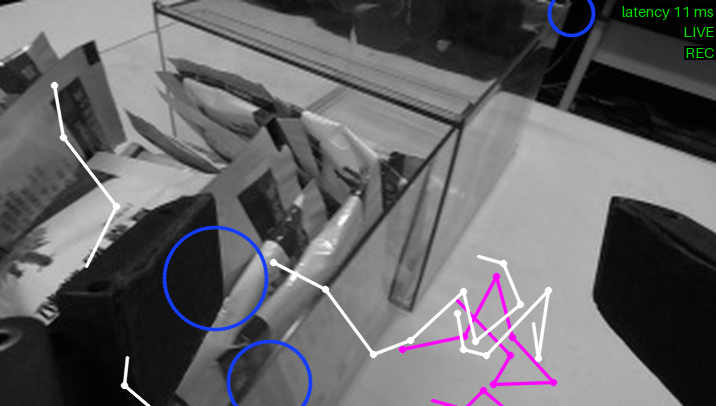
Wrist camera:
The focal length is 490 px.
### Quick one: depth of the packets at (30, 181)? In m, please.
Estimated at 0.168m.

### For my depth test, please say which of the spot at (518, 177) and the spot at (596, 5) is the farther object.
I think the spot at (596, 5).

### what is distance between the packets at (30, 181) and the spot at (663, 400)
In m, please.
I'd say 0.278m.

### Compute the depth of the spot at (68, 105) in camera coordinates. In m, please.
The spot at (68, 105) sits about 0.169m away.

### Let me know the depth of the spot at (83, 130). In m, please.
About 0.183m from the camera.

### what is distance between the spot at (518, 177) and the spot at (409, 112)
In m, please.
That's roughly 0.189m.

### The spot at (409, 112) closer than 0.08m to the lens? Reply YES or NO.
NO.

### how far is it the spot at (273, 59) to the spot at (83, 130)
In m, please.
Looks like 0.077m.

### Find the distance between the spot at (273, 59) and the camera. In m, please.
It's roughly 0.201m from the lens.

